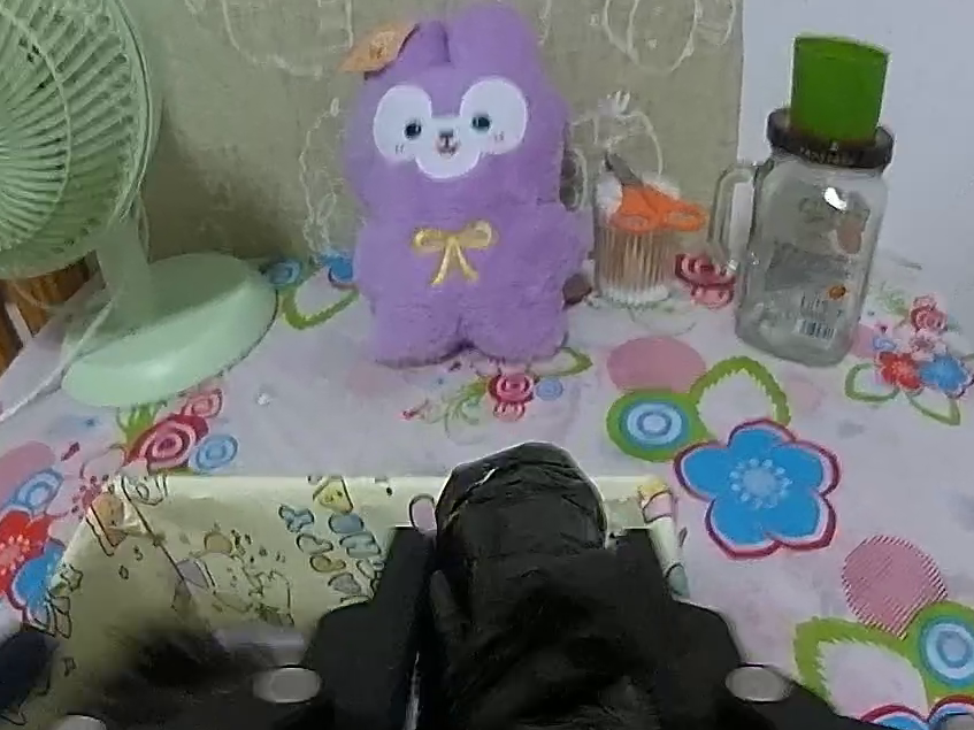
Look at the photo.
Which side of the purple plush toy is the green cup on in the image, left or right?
Right.
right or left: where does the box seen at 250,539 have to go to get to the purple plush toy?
Right.
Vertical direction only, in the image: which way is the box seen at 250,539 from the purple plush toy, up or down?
Down.
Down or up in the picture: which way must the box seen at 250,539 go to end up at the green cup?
Up.
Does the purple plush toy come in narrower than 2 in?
No.
